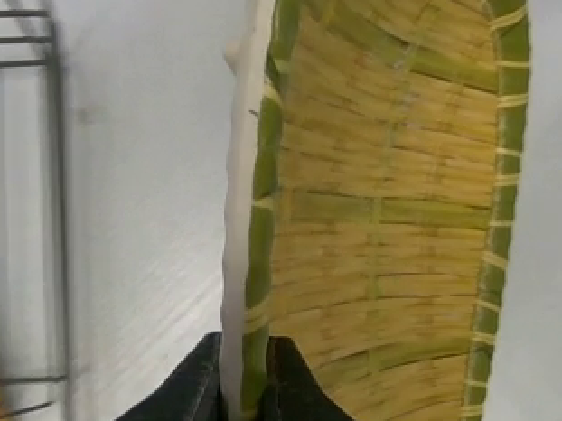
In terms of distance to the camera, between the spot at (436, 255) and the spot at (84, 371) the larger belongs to the spot at (84, 371).
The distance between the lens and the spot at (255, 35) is 102 millimetres.
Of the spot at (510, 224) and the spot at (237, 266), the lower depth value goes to the spot at (237, 266).
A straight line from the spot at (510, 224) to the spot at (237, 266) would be 156 millimetres long.
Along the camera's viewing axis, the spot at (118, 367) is 430 millimetres out.
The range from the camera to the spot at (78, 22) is 457 millimetres.
